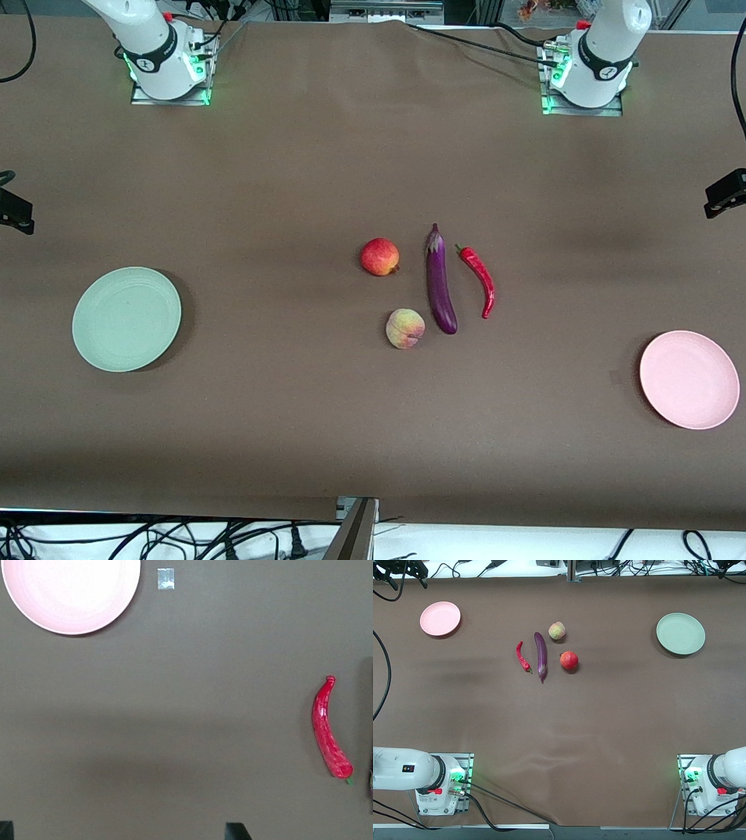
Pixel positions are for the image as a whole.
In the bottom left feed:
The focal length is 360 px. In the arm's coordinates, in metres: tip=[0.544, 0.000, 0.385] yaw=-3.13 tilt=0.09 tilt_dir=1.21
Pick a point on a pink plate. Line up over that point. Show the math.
Pink plate: at (71, 562)
Spot straight below the gripper: (144, 691)
Gap right in the image ≈ -0.104 m
Gap up in the image ≈ 0.192 m
Image right, in the arm's axes = (cos(yaw), sin(yaw)) = (cos(-3.13), sin(-3.13)) = (-1.000, -0.012)
Image up, in the arm's axes = (-sin(yaw), cos(yaw)) = (0.012, -1.000)
Move = gap right · image right + gap up · image up = -0.104 · (-1.000, -0.012) + 0.192 · (0.012, -1.000) = (0.106, -0.191) m
New position = tip + move = (0.544, 0.000) + (0.106, -0.191) = (0.650, -0.191) m
Distance to move = √(0.106² + (-0.191)²) = 0.218 m
Lined up before moving (within 0.02 m)? 0.218 ≥ 0.02, so no
